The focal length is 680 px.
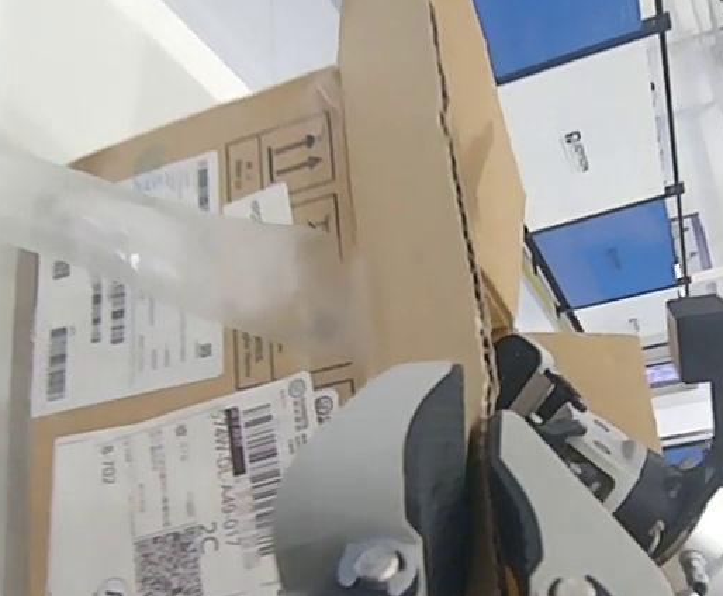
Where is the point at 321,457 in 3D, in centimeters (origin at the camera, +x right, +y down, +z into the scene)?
(-0.6, 2.4, 10.1)

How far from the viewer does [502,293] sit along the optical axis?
0.501 m

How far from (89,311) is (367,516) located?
26.2 cm

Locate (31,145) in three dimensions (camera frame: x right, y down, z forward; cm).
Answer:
(-16.2, -7.4, 37.6)

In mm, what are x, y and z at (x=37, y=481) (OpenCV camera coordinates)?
(-141, 80, 304)

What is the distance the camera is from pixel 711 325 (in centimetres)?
29.7

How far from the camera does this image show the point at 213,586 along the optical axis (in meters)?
0.249

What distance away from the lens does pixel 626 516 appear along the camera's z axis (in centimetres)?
33.1

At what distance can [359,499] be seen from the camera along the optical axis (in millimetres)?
94

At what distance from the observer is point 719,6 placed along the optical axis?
219.05 inches

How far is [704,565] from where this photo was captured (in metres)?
0.321

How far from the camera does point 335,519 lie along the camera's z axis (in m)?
0.093

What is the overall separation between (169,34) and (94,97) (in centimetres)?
11.0

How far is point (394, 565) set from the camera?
0.082 m
